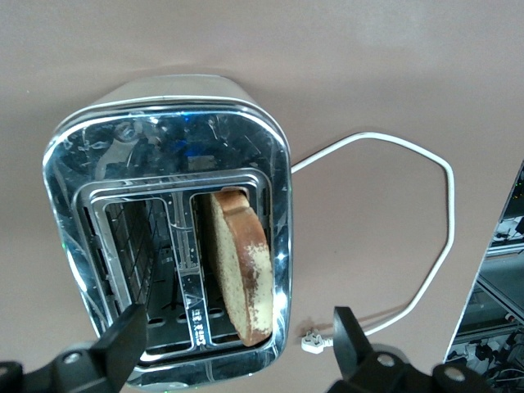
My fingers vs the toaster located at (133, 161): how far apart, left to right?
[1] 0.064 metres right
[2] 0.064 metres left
2
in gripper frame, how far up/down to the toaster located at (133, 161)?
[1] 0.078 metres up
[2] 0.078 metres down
1
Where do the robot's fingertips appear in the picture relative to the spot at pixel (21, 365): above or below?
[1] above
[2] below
1
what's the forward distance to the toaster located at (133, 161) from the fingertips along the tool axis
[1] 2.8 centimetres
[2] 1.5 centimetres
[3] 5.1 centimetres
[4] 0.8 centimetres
1
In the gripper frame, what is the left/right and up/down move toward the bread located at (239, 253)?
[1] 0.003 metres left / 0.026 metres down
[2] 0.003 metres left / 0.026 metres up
2
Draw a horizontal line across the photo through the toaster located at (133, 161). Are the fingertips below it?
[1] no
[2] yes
2
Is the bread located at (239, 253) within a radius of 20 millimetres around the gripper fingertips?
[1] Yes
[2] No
2
